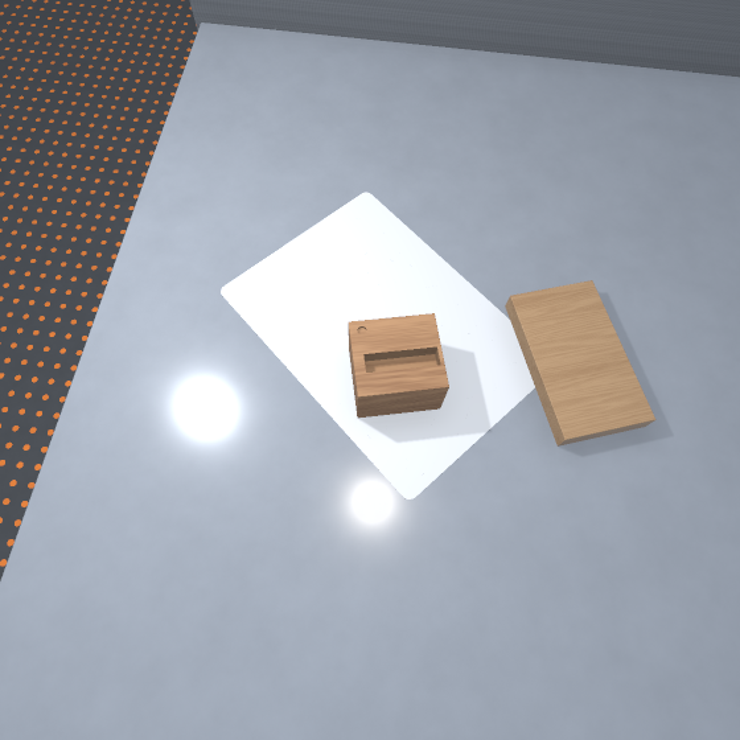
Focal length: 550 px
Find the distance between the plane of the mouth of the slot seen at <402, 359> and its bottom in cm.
approx. 2.1 cm
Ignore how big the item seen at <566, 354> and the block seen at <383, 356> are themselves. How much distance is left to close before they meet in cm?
approx. 12.6 cm
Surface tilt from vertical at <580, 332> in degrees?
approx. 90 deg
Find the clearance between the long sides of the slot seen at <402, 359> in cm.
approx. 2.5 cm
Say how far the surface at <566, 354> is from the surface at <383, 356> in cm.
approx. 25.0 cm
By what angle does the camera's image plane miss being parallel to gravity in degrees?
approx. 66 deg
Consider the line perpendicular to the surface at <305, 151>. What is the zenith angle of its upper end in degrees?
approx. 0 deg
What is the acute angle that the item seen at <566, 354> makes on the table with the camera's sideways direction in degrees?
approx. 77 deg
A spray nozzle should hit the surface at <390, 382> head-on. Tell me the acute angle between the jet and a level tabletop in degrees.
approx. 90 deg
